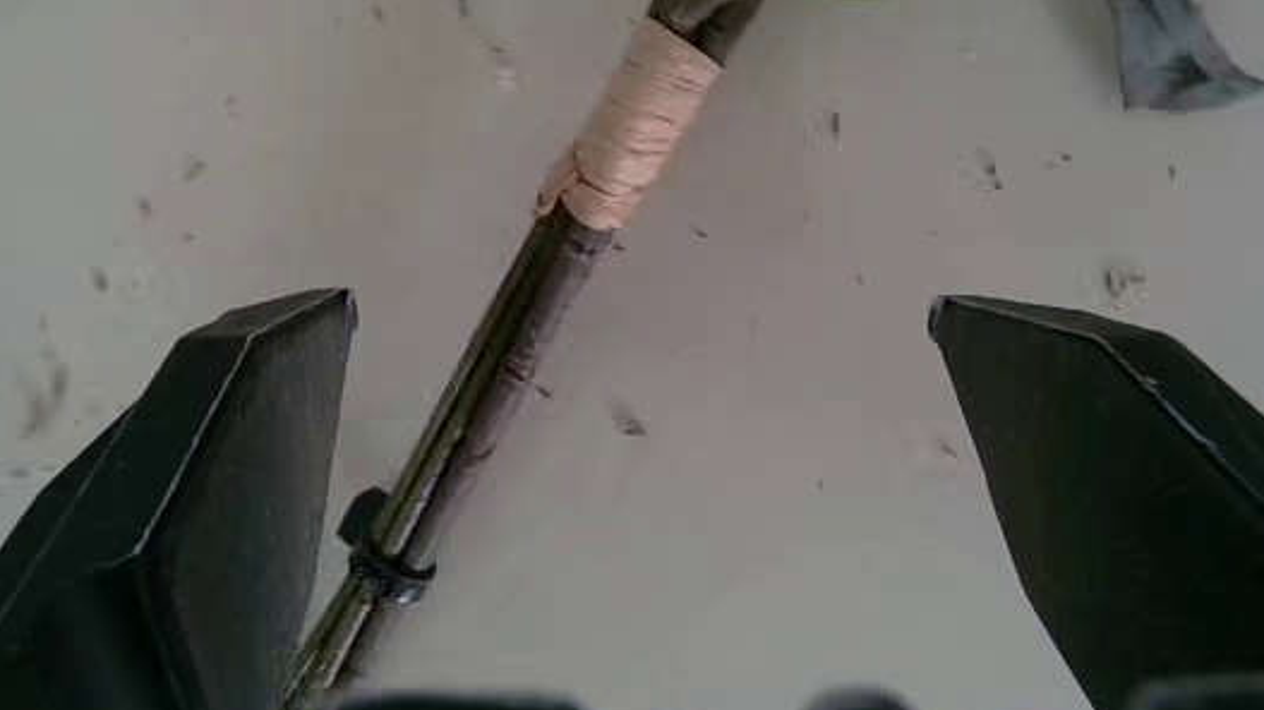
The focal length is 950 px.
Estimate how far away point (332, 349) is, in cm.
10.3
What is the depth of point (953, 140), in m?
0.145
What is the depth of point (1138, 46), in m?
0.142
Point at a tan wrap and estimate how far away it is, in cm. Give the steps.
Pixel: (632, 125)
Edges: (579, 220), (684, 42)
Apparent span = √((684 − 579)² + (220 − 42)²) = 207 px
True span ≈ 2.9 cm
Distance = focal length × true span / apparent span = 950 × 2.9 / 207 = 13.3 cm
